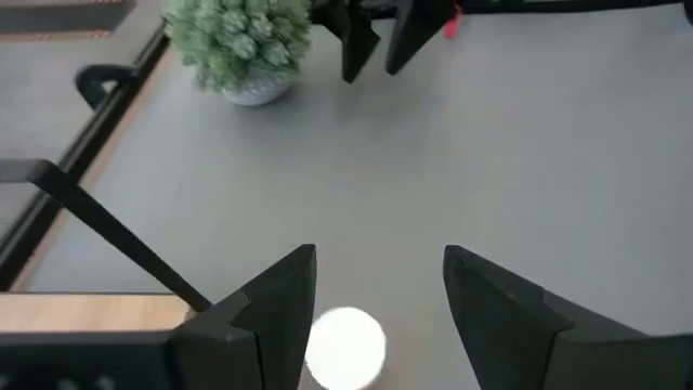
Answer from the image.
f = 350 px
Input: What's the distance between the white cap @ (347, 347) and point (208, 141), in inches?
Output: 11.6 inches.
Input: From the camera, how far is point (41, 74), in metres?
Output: 2.036 metres.
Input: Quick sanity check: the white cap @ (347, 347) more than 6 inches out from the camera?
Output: Yes.
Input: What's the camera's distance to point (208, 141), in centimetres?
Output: 39.5 centimetres.
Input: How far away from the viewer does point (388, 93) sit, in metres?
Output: 0.413 metres.
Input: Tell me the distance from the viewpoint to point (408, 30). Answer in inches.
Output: 11.7 inches.
